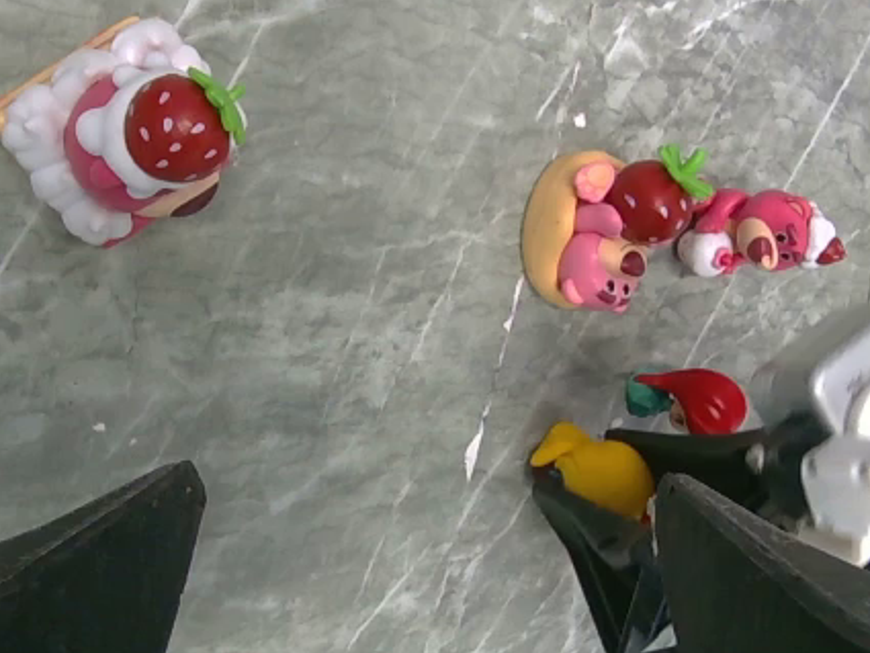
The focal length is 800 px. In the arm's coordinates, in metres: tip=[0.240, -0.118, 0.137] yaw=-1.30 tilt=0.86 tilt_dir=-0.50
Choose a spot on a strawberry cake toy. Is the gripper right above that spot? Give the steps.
Strawberry cake toy: pixel (123, 134)
Where the gripper would land: (177, 346)
Gap right in the picture ~ -0.028 m
Gap up in the picture ~ 0.062 m
Picture right, in the arm's axes = (cos(yaw), sin(yaw)) = (cos(-1.30), sin(-1.30)) = (0.267, -0.964)
Picture up, in the arm's axes = (-sin(yaw), cos(yaw)) = (0.964, 0.267)
Move = gap right * picture right + gap up * picture up = -0.028 * (0.267, -0.964) + 0.062 * (0.964, 0.267) = (0.052, 0.044) m
Goal = tip + move = (0.240, -0.118) + (0.052, 0.044) = (0.292, -0.074) m
Length of the move = sqrt(0.052**2 + 0.044**2) = 0.068 m
Lined up (within 0.02 m)? 0.068 >= 0.02, so no
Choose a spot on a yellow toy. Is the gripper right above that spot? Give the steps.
Yellow toy: pixel (606, 471)
Where the gripper would land: (177, 346)
Gap right in the picture ~ 0.157 m
Gap up in the picture ~ -0.069 m
Picture right, in the arm's axes = (cos(yaw), sin(yaw)) = (cos(-1.30), sin(-1.30)) = (0.267, -0.964)
Picture up, in the arm's axes = (-sin(yaw), cos(yaw)) = (0.964, 0.267)
Move = gap right * picture right + gap up * picture up = 0.157 * (0.267, -0.964) + (-0.069) * (0.964, 0.267) = (-0.025, -0.170) m
Goal = tip + move = (0.240, -0.118) + (-0.025, -0.170) = (0.215, -0.288) m
Length of the move = sqrt((-0.025)**2 + (-0.170)**2) = 0.172 m
Lined up (within 0.02 m)? 0.172 >= 0.02, so no
